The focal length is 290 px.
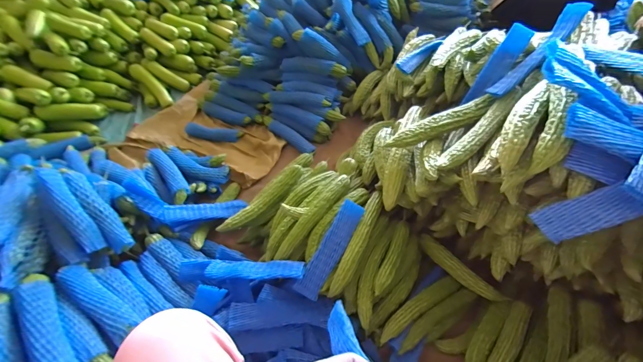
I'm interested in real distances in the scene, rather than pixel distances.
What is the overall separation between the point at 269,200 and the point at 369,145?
33.5 cm

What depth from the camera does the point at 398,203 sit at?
0.710m

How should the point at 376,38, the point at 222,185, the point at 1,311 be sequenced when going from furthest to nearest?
the point at 376,38 → the point at 222,185 → the point at 1,311

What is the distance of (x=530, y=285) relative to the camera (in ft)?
2.274

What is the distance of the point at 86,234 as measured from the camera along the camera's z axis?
663 millimetres

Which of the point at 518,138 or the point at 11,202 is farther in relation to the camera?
the point at 11,202

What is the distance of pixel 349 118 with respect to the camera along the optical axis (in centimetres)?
119.9

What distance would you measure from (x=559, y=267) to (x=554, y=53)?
0.422m

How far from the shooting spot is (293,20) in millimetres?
1195

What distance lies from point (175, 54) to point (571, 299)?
5.376ft

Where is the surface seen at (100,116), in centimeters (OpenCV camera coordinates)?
(-94.7, -27.5, 125.8)

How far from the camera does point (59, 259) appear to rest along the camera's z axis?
64.6cm

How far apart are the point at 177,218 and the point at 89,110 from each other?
78.8 centimetres

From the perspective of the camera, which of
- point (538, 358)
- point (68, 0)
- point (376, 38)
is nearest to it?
point (538, 358)

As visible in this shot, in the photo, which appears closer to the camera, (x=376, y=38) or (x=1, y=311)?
(x=1, y=311)

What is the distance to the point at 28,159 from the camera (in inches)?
39.66

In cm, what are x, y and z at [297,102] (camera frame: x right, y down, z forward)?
(-9.5, -30.8, 115.6)

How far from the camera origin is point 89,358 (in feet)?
1.698

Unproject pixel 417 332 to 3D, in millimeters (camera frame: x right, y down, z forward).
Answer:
(218, 343, 664)

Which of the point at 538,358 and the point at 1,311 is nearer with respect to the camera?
the point at 1,311

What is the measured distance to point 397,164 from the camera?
2.244 ft

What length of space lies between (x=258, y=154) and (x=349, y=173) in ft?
1.541

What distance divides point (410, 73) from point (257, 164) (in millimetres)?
622
